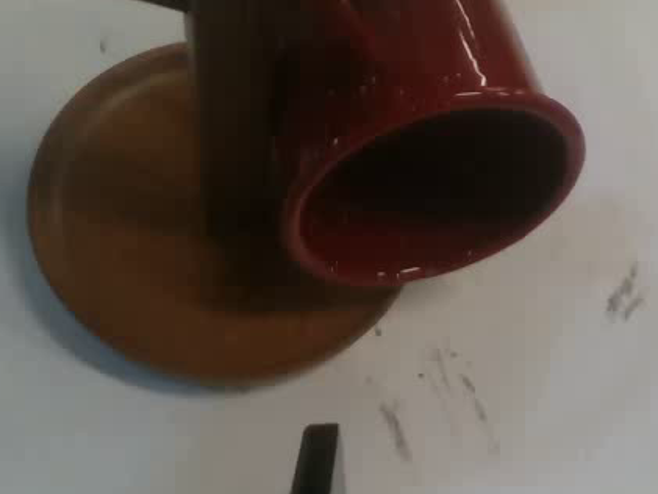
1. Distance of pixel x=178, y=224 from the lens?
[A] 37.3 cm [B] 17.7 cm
A
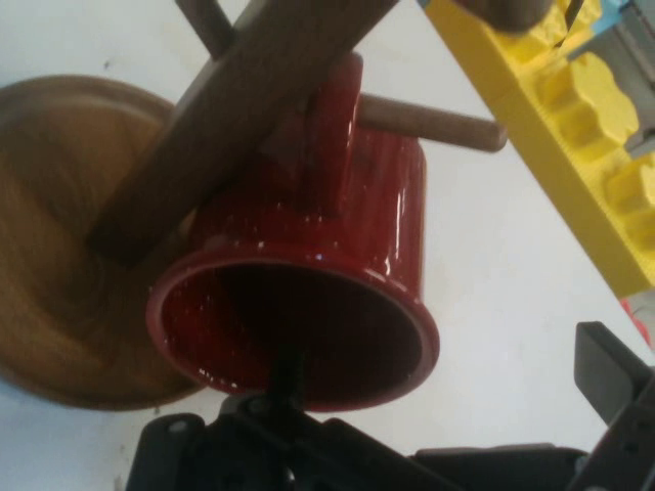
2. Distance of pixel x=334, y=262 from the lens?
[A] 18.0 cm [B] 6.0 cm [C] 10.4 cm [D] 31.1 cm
A
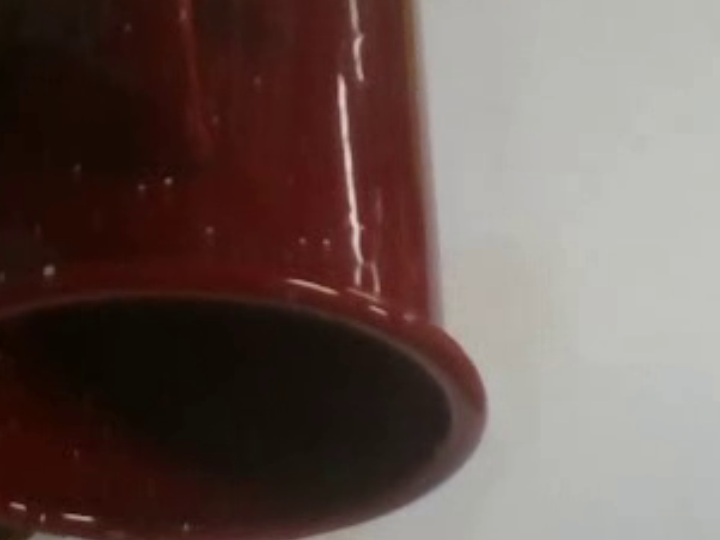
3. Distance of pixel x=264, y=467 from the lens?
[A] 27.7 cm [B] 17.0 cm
A
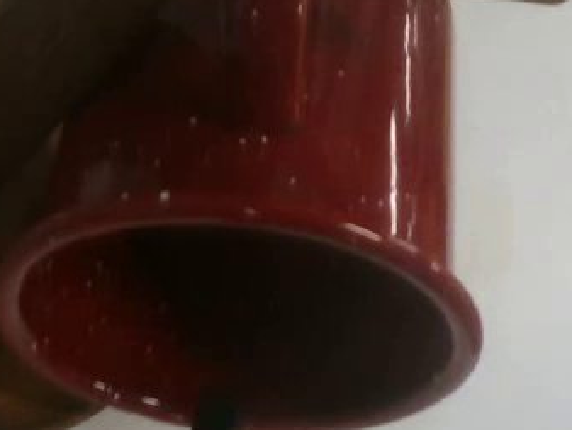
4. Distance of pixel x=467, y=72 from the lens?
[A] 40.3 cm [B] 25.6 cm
A
